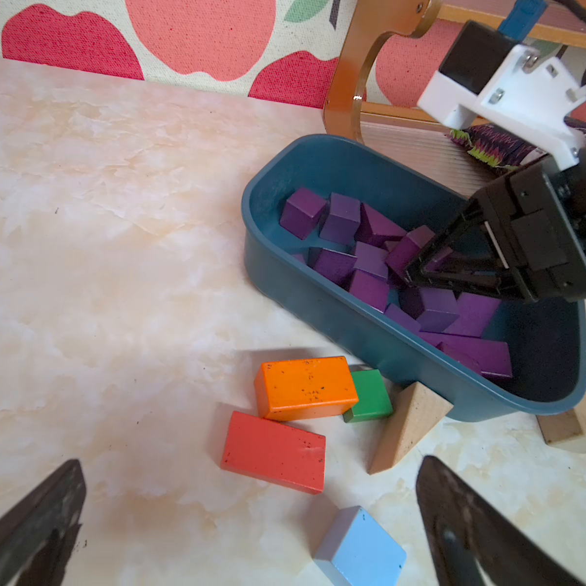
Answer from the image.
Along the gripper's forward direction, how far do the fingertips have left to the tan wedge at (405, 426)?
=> 8.0 centimeters
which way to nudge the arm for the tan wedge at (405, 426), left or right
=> right
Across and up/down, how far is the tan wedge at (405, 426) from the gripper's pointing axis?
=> right: 9.7 centimeters, down: 7.4 centimeters
